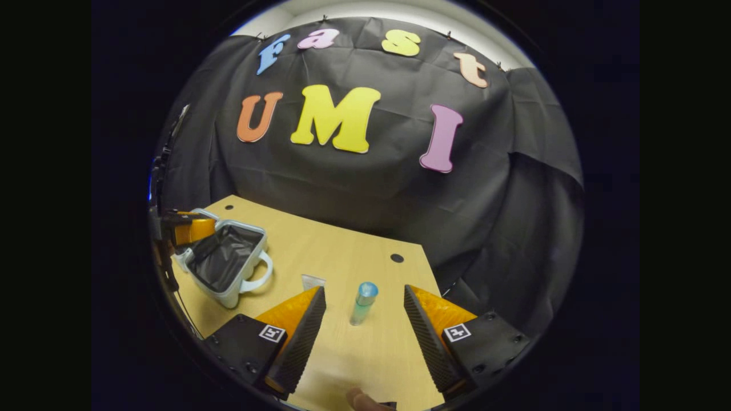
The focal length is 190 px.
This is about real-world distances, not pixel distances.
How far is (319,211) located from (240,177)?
0.527 meters

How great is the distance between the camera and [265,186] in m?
0.811

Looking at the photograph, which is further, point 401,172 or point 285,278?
point 401,172

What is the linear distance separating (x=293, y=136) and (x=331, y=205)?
1.309ft

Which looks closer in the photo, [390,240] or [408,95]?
[408,95]

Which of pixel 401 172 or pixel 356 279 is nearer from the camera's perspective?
pixel 356 279

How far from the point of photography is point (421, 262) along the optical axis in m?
0.686

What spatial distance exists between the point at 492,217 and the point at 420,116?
27.10 inches

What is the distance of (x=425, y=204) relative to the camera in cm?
76.3

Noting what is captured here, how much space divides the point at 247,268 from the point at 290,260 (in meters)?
0.161

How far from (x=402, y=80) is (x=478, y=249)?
3.478 ft

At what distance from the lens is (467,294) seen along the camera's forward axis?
2.903 ft

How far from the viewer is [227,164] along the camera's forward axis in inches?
31.20

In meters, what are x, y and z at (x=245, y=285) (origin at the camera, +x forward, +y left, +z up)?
(0.332, 0.296, -0.212)

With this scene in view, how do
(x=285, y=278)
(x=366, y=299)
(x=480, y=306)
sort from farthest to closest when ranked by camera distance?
(x=480, y=306)
(x=285, y=278)
(x=366, y=299)

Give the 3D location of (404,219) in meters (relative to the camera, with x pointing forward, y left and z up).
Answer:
(0.795, -0.170, -0.051)

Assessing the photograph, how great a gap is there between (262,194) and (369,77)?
2.692ft

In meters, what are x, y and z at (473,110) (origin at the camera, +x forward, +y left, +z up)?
(0.594, -0.486, 0.510)

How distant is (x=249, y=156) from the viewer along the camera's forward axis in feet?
2.519

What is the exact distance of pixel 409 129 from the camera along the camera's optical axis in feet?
2.092

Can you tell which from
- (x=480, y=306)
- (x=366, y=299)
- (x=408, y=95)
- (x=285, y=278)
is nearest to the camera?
(x=366, y=299)

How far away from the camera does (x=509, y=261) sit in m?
0.681

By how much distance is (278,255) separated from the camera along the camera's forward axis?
523 millimetres
